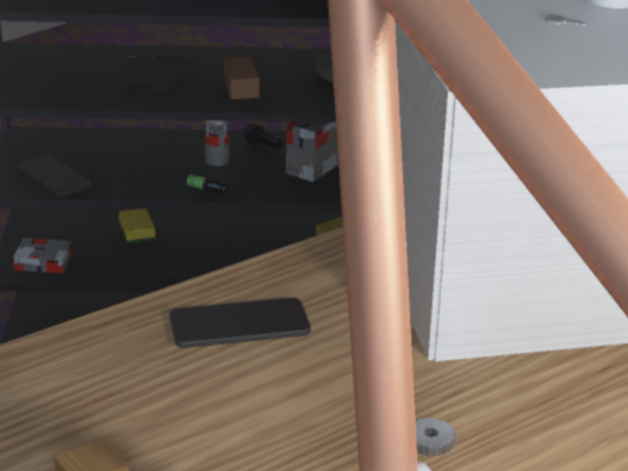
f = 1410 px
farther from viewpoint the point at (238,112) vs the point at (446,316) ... The point at (238,112).
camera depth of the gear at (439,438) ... 137 centimetres.
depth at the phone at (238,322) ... 155 centimetres.
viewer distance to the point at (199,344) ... 151 centimetres.
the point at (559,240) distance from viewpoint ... 146 centimetres.
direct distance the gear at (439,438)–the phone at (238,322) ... 29 centimetres.
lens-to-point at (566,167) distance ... 87 centimetres.
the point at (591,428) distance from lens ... 140 centimetres.
